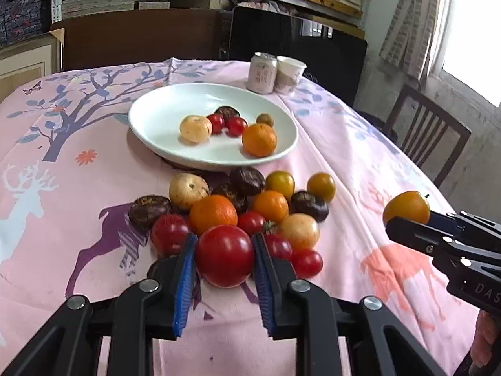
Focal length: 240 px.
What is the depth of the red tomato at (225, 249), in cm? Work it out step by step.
Actual size ≈ 3.0 cm
Edge pixels: (225, 224), (225, 288)
Apparent size = 288 - 224 = 64 px
Distance = focal length · actual size / apparent size = 240 · 3.0 / 64 = 11.2 cm
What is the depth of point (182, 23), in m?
1.016
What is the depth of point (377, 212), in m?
0.286
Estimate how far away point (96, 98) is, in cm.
42.2
